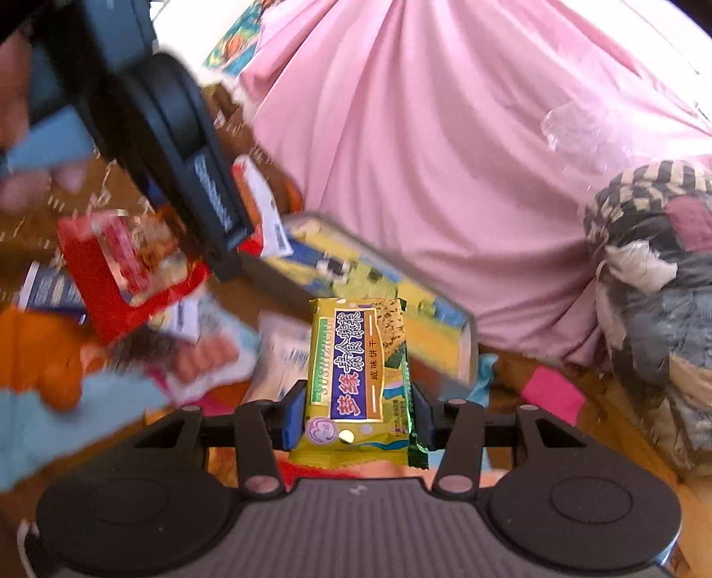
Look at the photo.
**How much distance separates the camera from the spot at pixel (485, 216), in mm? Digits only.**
562

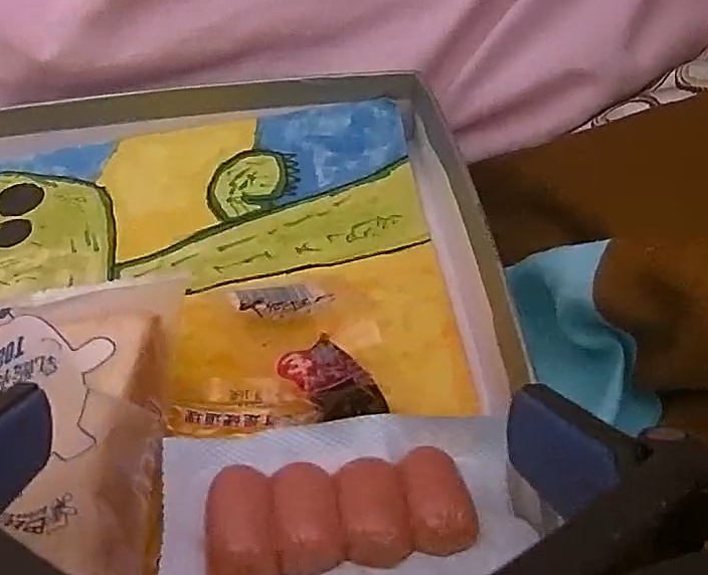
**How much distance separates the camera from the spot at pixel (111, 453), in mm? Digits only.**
166

